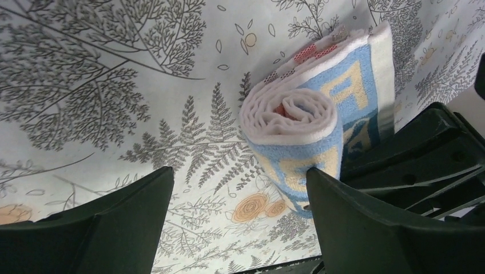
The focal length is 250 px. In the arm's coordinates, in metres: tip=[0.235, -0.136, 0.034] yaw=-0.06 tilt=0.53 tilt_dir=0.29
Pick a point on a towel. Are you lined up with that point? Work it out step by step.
Towel: pixel (317, 111)
Going straight down, the gripper lands at: (218, 142)
Gap right in the image ≈ 0.045 m
Gap up in the image ≈ 0.035 m
Image right, in the arm's axes = (cos(yaw), sin(yaw)) = (cos(-0.06), sin(-0.06)) = (0.998, -0.060)
Image up, in the arm's axes = (-sin(yaw), cos(yaw)) = (0.060, 0.998)
Move = gap right × image right + gap up × image up = 0.045 × (0.998, -0.060) + 0.035 × (0.060, 0.998) = (0.047, 0.032) m
Goal = tip + move = (0.235, -0.136) + (0.047, 0.032) = (0.282, -0.104) m
Distance to move = √(0.047² + 0.032²) = 0.057 m
Lined up (within 0.02 m)? 0.057 ≥ 0.02, so no
